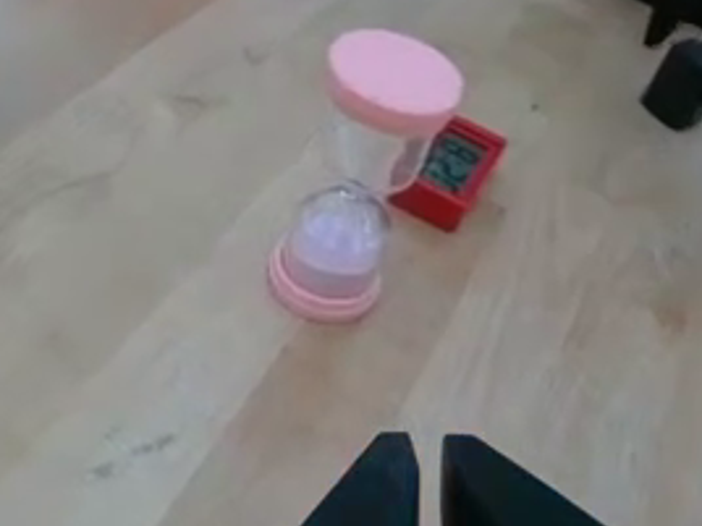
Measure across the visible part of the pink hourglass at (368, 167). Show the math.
Actual size ~ 10.5 cm
Opposite edges: (326, 321), (404, 38)
Size in pixels = sqrt((404 - 326)**2 + (321 - 38)**2) = 294 px
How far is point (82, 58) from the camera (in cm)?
38.7
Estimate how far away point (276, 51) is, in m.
0.430
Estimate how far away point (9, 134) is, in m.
0.343
